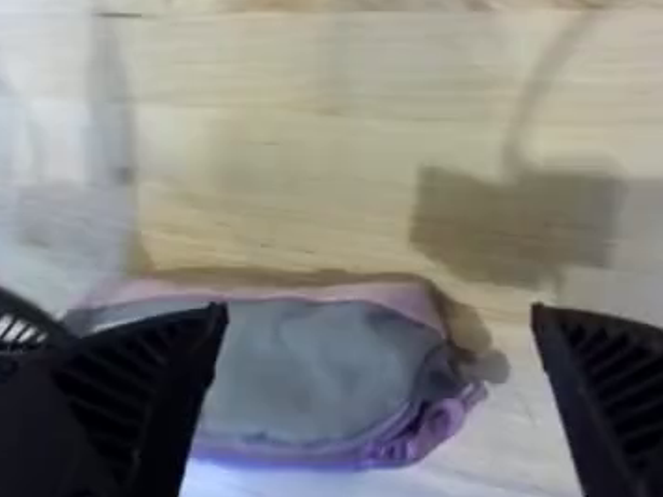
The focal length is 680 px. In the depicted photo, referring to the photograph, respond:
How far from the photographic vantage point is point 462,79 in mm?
290

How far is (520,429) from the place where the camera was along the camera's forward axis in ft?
1.060

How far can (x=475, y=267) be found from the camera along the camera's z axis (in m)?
0.311

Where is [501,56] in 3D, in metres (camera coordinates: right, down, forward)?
(0.071, -0.080, 0.280)

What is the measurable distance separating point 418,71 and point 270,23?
76mm

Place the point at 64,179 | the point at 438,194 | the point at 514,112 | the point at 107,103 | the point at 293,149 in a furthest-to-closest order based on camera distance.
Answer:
the point at 64,179
the point at 107,103
the point at 293,149
the point at 438,194
the point at 514,112

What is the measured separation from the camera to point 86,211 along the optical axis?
1.348 feet

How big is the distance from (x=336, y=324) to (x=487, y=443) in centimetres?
10.3

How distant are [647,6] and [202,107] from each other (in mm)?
212

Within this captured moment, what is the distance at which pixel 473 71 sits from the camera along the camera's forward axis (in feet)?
0.941

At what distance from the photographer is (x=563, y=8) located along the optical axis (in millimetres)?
264

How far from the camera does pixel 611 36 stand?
10.20 inches

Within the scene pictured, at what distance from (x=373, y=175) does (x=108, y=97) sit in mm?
159

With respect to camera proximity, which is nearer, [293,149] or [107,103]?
[293,149]

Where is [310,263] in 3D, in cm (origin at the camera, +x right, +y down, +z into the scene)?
(-1.1, 0.8, 35.1)

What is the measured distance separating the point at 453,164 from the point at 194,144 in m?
0.140

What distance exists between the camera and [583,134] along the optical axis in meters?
0.274

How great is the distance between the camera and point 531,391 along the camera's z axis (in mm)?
315

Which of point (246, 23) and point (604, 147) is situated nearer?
point (604, 147)

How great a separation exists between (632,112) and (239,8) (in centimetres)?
18.4

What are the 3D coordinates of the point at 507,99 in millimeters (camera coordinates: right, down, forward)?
(74, -63, 284)

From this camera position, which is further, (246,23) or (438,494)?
(438,494)

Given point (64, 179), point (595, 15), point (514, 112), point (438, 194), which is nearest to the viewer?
point (595, 15)
